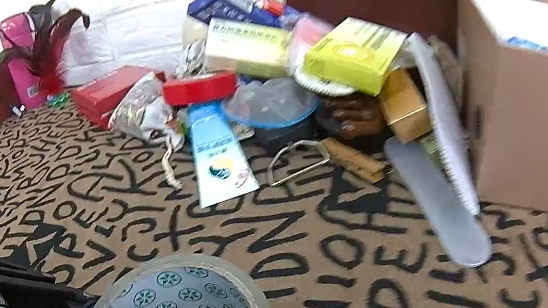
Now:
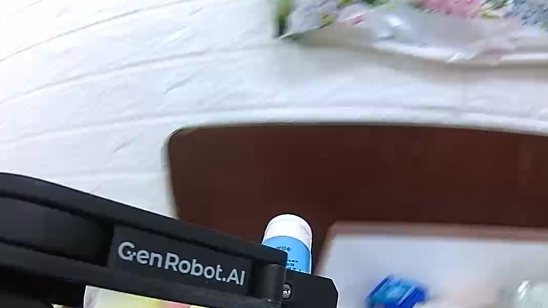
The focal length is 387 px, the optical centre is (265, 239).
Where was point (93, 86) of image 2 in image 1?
out of view
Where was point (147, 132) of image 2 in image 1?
out of view
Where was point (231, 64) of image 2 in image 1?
out of view
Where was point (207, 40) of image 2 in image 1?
out of view
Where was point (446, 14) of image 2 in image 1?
out of view
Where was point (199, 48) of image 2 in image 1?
out of view
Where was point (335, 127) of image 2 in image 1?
out of view
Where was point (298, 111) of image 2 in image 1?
out of view
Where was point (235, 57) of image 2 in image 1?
out of view
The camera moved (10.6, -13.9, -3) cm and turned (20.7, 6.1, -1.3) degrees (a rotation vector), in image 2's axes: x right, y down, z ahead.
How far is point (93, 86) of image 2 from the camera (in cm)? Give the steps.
Match in image 1: out of view, so can't triangulate
Estimated depth ≈ 50.0 cm
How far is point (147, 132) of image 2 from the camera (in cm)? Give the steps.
Match in image 1: out of view, so can't triangulate
Estimated depth ≈ 50.8 cm
